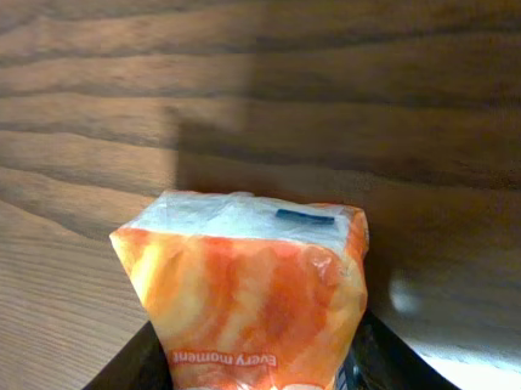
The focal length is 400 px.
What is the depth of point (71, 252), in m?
0.13
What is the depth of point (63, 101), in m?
0.11
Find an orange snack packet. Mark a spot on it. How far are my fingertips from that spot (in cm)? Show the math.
Where the fingertips would meet: pixel (251, 337), depth: about 9.5 cm
Orange snack packet: pixel (241, 261), depth: about 6.7 cm
Forward = object depth - fingertip depth = 6.7 - 9.5 = -2.8 cm
Right of the fingertips: about -0.2 cm
Down from the fingertips: about -2.3 cm
Distance = sqrt(forward^2 + right^2 + down^2) = sqrt((-2.8)^2 + (-0.2)^2 + (-2.3)^2) = 3.6 cm
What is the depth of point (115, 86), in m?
0.10
